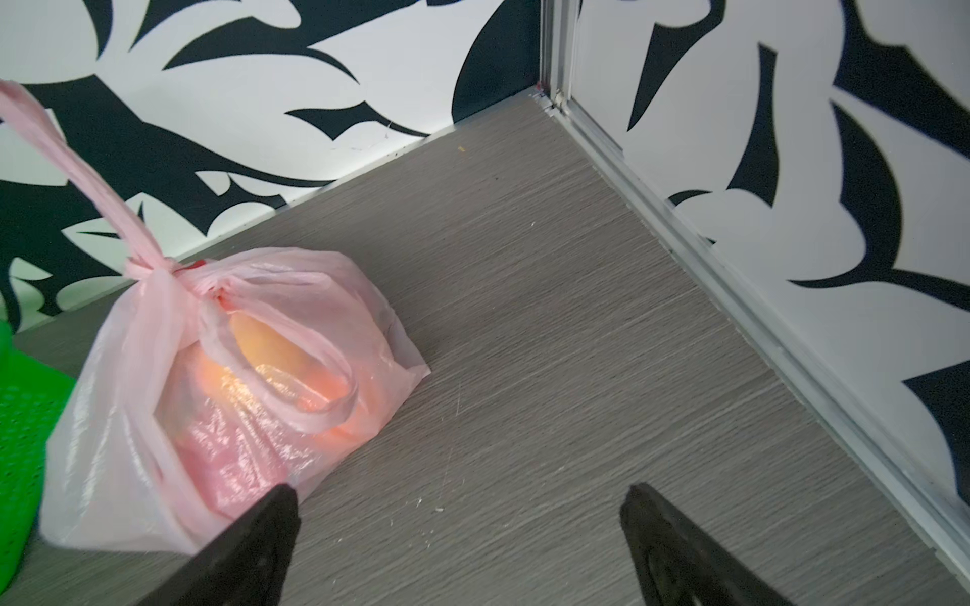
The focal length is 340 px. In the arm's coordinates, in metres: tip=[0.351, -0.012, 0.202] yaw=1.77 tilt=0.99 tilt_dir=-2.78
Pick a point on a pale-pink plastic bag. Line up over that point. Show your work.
Pale-pink plastic bag: at (120, 419)
Spot straight below the gripper: (530, 504)
Offset right in the image ≈ -0.243 m
Offset up in the image ≈ 0.041 m
Image right, in the arm's axes = (cos(yaw), sin(yaw)) = (cos(1.77), sin(1.77)) = (-0.198, 0.980)
Image up, in the arm's axes = (-sin(yaw), cos(yaw)) = (-0.980, -0.198)
Move = offset right × image right + offset up × image up = -0.243 × (-0.198, 0.980) + 0.041 × (-0.980, -0.198) = (0.008, -0.246) m
Goal = tip + move = (0.351, -0.012) + (0.008, -0.246) = (0.359, -0.258) m
Distance to move = √(0.008² + (-0.246)²) = 0.246 m
Lined up to begin with (within 0.02 m)? 0.246 ≥ 0.02, so no
